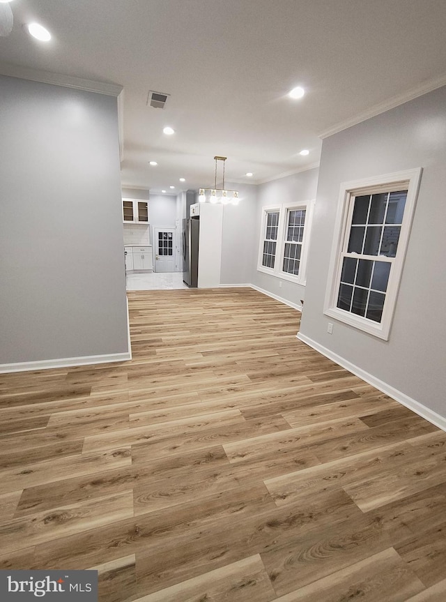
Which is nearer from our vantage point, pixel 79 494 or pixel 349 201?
pixel 79 494

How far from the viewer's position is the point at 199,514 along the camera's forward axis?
5.01ft

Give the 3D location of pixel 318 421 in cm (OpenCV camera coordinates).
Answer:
(83, 104, 234)

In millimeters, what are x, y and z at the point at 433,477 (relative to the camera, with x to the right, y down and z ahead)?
(1433, 1199, 1839)

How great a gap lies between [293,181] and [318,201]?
2.50 meters

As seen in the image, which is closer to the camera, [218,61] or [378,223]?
[218,61]

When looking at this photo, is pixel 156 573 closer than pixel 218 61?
Yes

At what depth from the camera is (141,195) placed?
913 cm

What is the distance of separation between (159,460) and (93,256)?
2118mm

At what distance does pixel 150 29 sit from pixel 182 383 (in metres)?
2.87

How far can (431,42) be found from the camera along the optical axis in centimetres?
181

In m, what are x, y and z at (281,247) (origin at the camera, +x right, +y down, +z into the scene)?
(1.38, -1.26, 6.33)

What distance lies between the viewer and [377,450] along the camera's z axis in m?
2.05

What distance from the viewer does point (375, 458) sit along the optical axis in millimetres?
1979

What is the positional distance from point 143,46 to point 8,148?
1532 millimetres

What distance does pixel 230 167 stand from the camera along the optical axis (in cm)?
557

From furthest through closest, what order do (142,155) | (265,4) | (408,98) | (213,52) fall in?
(142,155) → (408,98) → (213,52) → (265,4)

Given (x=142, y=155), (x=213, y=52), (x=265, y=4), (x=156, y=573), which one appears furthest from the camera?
(x=142, y=155)

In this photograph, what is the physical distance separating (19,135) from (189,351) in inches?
112

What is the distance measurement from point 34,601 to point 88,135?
10.8ft

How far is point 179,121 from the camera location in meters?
3.33

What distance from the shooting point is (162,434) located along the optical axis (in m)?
2.12

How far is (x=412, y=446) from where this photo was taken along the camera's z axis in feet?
6.94
